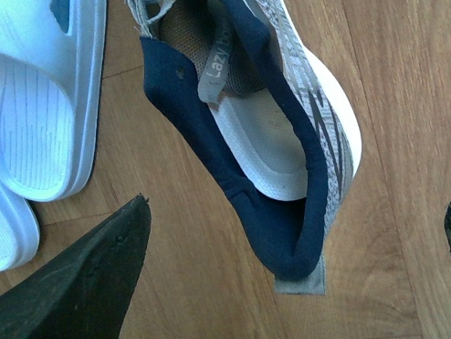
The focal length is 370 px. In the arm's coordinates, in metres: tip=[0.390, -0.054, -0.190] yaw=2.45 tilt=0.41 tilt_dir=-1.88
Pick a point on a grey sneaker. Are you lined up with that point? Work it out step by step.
Grey sneaker: pixel (271, 90)
Going straight down, the gripper lands at: (302, 161)
Error right in the image ≈ -0.013 m
Error up in the image ≈ 0.030 m
Image right, in the arm's axes = (cos(yaw), sin(yaw)) = (cos(2.45), sin(2.45)) = (-0.770, 0.638)
Image up, in the arm's axes = (-sin(yaw), cos(yaw)) = (-0.638, -0.770)
Move = error right × image right + error up × image up = -0.013 × (-0.770, 0.638) + 0.030 × (-0.638, -0.770) = (-0.009, -0.031) m
New position = tip + move = (0.390, -0.054) + (-0.009, -0.031) = (0.381, -0.085) m
Length of the move = √((-0.009)² + (-0.031)²) = 0.032 m
Lined up (within 0.02 m)? 0.032 ≥ 0.02, so no
